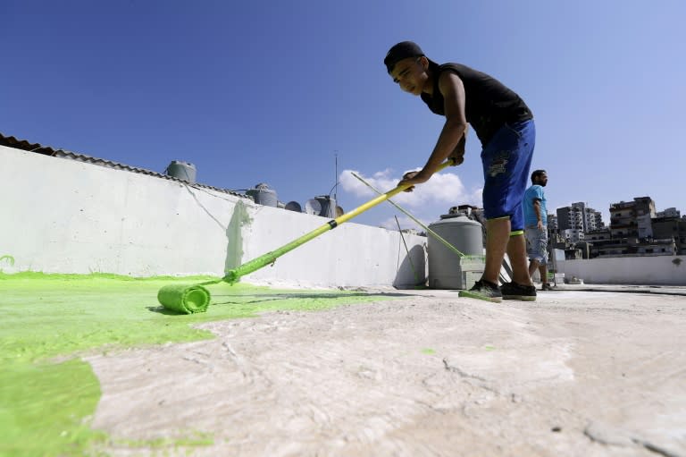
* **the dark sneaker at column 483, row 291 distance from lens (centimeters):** 254
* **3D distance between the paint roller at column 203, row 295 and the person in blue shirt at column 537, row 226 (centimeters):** 420
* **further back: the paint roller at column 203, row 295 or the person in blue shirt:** person in blue shirt
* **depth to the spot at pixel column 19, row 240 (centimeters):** 320
